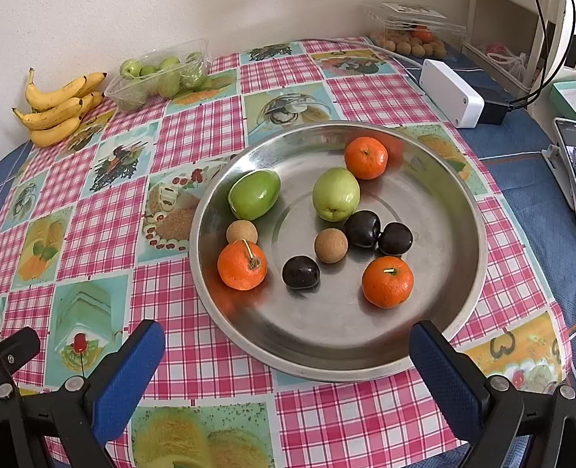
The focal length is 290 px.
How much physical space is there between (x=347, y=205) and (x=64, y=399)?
0.692 feet

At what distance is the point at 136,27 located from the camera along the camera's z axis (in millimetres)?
394

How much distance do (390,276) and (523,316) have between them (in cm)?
13.4

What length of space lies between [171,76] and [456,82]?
40.9 cm

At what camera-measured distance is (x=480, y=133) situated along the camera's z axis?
11.41 inches

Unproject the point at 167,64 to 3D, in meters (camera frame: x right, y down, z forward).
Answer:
(-0.220, -0.312, 0.427)

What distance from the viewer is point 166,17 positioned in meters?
0.396

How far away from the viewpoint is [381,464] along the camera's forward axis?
135 millimetres

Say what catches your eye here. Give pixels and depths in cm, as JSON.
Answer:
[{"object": "round steel tray", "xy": [450, 199], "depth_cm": 21.9}]

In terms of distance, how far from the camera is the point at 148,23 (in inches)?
15.58

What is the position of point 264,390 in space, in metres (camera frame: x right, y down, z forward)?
(-0.016, 0.108, 0.177)

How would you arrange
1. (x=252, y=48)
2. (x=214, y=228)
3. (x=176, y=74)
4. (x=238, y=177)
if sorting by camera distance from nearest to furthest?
(x=214, y=228)
(x=238, y=177)
(x=176, y=74)
(x=252, y=48)

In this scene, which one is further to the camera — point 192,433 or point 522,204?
point 522,204

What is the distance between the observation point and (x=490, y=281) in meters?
0.195

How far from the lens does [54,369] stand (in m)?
0.192

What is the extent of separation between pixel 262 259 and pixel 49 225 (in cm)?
33.3

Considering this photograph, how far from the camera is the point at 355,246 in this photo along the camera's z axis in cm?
23.0
